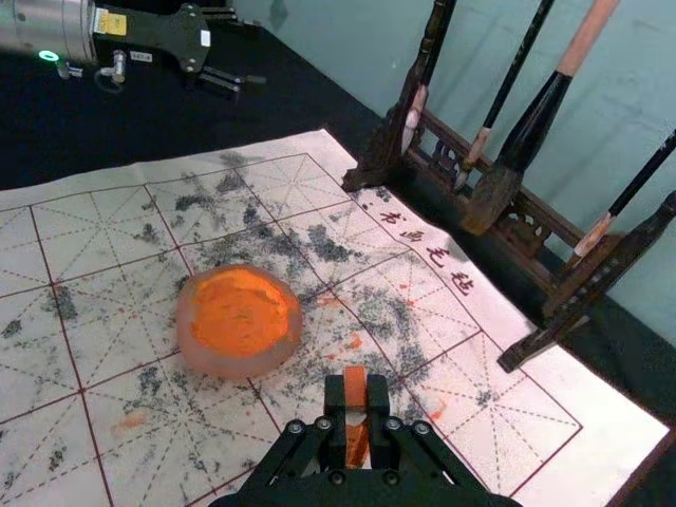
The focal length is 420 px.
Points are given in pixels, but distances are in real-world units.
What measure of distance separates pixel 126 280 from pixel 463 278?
298mm

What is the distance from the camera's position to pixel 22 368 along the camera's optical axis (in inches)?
10.68

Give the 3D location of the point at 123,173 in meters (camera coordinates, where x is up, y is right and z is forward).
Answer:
(0.083, -0.219, 0.428)

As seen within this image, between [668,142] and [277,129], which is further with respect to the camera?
[277,129]

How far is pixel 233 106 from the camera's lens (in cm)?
56.9

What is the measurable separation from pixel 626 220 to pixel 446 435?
0.272m

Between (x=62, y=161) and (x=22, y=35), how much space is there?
0.414 ft

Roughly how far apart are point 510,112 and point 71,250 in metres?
0.454

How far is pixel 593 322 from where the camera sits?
389 mm

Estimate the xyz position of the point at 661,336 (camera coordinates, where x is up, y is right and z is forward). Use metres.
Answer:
(-0.079, 0.310, 0.392)

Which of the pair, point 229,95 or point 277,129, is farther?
point 277,129

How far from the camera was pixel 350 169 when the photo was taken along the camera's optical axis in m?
0.468

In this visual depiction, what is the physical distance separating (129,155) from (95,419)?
29.6cm

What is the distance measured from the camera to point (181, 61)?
36.4cm

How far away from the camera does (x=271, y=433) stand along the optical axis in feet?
0.882

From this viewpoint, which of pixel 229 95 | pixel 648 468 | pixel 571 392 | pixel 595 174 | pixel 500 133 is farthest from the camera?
pixel 500 133

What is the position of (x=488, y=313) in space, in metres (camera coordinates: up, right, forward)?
(-0.054, 0.138, 0.375)

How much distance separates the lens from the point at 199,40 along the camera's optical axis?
37.7cm

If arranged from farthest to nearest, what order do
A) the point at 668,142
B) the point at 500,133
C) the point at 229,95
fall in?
1. the point at 500,133
2. the point at 229,95
3. the point at 668,142

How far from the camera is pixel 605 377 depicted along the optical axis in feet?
1.128

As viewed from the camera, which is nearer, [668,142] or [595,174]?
[668,142]

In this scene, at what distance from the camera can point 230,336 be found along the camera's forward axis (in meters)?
0.298

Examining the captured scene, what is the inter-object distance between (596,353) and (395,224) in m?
0.220
